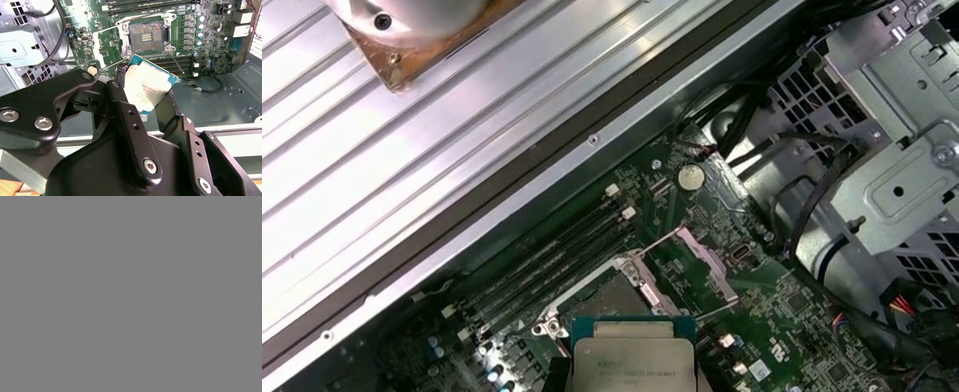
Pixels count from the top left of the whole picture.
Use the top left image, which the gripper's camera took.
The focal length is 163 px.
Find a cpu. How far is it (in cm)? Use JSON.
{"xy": [147, 87], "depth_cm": 14.5}
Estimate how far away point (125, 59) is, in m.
0.313
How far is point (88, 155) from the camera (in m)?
0.063
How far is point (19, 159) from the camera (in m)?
0.059
